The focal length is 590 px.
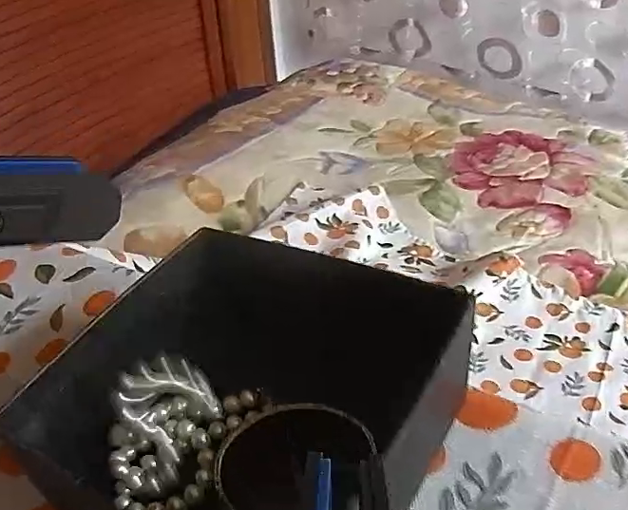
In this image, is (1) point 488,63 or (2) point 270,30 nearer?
(1) point 488,63

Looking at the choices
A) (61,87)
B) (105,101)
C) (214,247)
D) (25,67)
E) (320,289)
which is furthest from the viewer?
(105,101)

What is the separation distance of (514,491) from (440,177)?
2.709ft

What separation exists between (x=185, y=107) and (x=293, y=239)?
624 mm

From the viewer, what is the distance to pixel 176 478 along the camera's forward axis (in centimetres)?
20.1

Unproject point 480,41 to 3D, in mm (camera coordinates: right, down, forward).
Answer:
(556, -748, 1867)

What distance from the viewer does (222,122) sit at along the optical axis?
3.658ft

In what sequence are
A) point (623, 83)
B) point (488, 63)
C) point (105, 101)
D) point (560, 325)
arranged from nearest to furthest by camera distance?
1. point (560, 325)
2. point (105, 101)
3. point (623, 83)
4. point (488, 63)

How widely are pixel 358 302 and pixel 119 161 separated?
0.998 meters

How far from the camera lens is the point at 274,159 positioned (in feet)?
3.273

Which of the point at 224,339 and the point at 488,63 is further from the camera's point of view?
the point at 488,63

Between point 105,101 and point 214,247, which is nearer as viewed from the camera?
point 214,247

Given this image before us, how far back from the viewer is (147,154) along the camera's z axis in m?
1.075

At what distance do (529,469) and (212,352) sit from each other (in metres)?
0.146

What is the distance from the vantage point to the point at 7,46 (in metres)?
0.823

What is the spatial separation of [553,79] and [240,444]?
6.259 feet

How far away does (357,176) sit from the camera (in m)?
0.979

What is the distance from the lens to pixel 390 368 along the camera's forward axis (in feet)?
0.723

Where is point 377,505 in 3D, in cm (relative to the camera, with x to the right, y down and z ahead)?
(1.1, 4.4, 9.6)

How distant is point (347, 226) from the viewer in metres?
0.800

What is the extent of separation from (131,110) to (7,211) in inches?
41.75

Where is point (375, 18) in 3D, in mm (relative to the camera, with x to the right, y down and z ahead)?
(214, -871, 2016)

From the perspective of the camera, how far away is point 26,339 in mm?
298
